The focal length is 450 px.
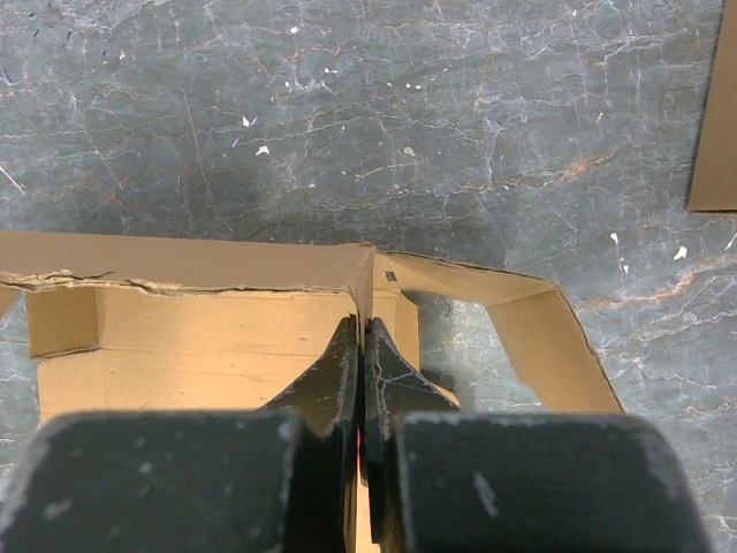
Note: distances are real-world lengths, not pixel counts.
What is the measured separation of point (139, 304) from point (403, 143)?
246mm

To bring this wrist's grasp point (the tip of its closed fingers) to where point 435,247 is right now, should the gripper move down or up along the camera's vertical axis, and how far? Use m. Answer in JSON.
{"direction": "up", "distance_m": 0.040}

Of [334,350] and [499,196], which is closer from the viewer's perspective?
[334,350]

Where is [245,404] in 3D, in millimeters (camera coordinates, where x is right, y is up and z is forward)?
(-100, -104, 367)

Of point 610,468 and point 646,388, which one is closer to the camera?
point 610,468

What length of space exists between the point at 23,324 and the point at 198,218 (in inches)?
7.49

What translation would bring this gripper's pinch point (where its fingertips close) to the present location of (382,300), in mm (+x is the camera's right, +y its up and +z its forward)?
(13, 0, 188)

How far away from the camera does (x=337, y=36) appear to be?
1.065 feet

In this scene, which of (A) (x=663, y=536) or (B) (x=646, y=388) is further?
(B) (x=646, y=388)

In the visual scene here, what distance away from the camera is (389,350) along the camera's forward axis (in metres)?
0.112

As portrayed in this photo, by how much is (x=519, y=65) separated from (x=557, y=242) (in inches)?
5.06

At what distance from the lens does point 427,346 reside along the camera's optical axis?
34.9 centimetres

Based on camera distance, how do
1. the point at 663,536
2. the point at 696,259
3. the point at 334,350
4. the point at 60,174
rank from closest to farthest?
1. the point at 663,536
2. the point at 334,350
3. the point at 696,259
4. the point at 60,174

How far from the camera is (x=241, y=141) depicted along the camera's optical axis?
34.3cm

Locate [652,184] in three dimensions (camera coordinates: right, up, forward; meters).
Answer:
(0.201, 0.066, 0.315)

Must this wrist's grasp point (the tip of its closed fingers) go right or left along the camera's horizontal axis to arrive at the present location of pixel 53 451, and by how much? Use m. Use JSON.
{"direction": "left", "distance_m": 0.021}

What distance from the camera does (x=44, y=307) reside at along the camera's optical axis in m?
0.330

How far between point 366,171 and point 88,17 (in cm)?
24.7

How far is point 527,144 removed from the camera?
1.051ft

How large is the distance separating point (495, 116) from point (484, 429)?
32.4cm

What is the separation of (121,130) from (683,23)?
41.4 centimetres

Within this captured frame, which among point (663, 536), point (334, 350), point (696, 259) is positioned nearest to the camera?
point (663, 536)

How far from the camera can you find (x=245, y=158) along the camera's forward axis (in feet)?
1.131

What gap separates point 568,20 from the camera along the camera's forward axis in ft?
1.004

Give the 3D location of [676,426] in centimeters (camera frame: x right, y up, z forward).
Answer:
(23.3, -11.3, 33.6)

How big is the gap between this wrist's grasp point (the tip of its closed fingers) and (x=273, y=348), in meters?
0.226

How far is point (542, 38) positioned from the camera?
0.309 metres
